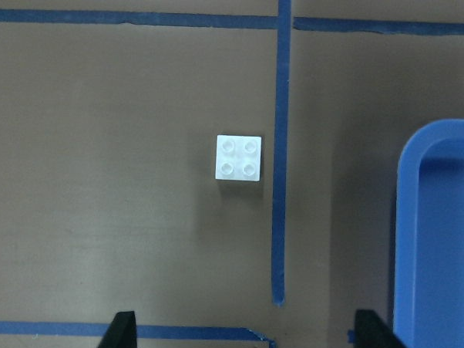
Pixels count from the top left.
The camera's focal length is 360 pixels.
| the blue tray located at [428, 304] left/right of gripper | right |
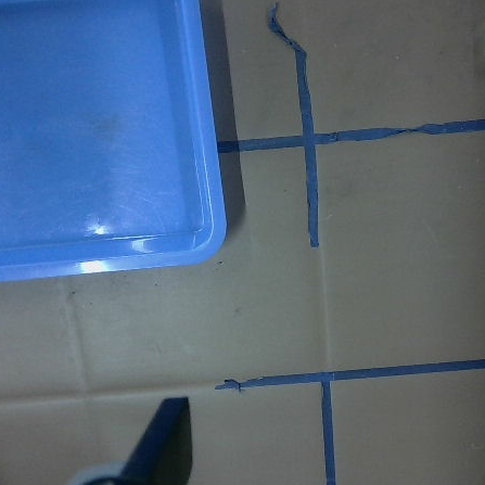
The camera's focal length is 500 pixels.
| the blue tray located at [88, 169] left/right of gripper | left |
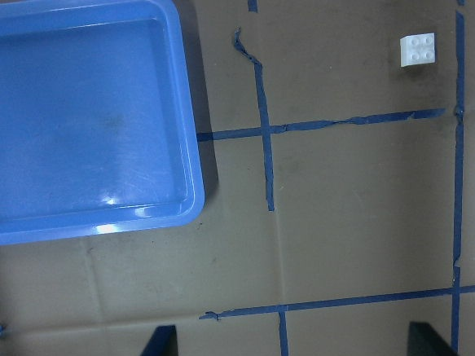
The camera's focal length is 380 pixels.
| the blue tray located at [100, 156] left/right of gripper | left |
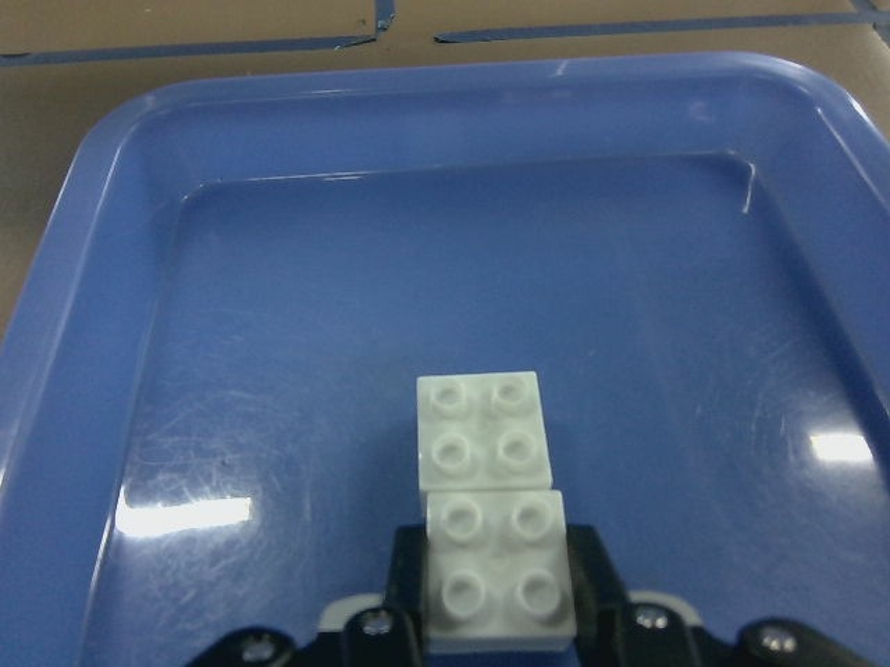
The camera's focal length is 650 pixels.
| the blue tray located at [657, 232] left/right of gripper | right |
